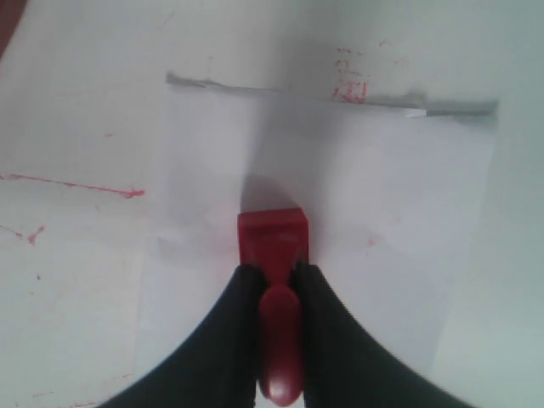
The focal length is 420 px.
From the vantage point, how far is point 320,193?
5.27 inches

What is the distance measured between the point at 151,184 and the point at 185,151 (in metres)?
0.015

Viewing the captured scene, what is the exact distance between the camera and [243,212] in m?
0.131

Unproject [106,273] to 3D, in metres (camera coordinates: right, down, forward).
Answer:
(-0.051, 0.028, 0.133)

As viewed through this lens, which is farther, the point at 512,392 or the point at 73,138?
the point at 512,392

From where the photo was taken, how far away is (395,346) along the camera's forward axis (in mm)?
148

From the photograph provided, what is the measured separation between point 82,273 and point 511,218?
0.142 meters

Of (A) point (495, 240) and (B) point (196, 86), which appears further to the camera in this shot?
(A) point (495, 240)

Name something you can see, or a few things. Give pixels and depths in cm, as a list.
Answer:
- red stamp (272, 239): 12.1 cm
- white paper (365, 178): 13.4 cm

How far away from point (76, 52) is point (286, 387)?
0.104m

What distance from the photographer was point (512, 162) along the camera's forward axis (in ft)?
0.455

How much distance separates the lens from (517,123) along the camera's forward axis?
5.35 inches

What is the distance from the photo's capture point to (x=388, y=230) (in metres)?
0.139

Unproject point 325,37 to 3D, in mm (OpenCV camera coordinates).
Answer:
(16, -44, 124)

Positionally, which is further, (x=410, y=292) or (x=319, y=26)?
(x=410, y=292)

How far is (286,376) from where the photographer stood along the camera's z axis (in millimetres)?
98

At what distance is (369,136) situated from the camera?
0.132m

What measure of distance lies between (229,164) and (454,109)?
7.3 centimetres
